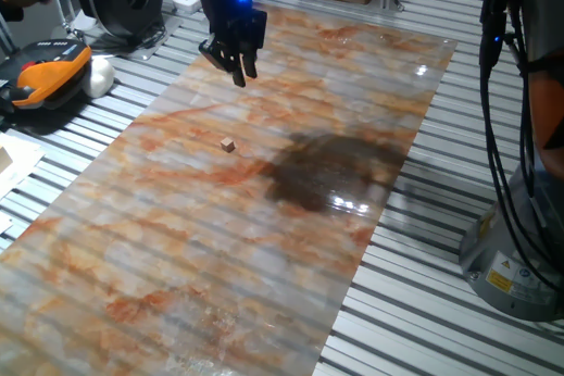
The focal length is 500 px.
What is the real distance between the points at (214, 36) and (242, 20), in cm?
5.5
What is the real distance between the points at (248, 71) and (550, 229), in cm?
52.3
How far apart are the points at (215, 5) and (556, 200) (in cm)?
53.5
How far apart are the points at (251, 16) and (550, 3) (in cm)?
45.0
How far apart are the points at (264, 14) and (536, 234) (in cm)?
52.0
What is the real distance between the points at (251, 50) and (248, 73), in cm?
5.2
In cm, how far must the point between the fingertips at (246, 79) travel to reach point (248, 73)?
1.5
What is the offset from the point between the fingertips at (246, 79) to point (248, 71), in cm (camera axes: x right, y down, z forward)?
0.3, -1.5, 0.3
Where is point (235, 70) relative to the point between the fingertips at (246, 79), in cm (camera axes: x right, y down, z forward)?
-1.2, -0.7, -4.1
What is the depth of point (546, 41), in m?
0.49
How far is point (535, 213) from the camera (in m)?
0.67
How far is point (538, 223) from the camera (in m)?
0.66
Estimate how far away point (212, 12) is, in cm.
71.8
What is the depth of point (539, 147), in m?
0.53
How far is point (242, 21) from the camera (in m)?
0.77
